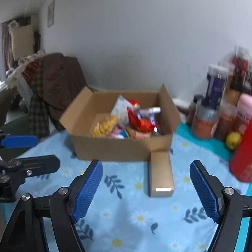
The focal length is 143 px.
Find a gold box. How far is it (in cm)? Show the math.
Position in the image: (161, 176)
Endpoints: (148, 174), (172, 172)
Size in the image = sqrt((172 - 148)^2 + (174 - 172)^2) = 24 px
Real size ≈ 4.7 cm
Distance from the camera = focal length * real size / size in the image = 143 * 4.7 / 24 = 28.0 cm
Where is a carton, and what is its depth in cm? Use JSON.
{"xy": [112, 148], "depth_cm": 30.5}
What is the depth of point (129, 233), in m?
0.191
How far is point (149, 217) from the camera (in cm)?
22.3
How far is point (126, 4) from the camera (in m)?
0.586
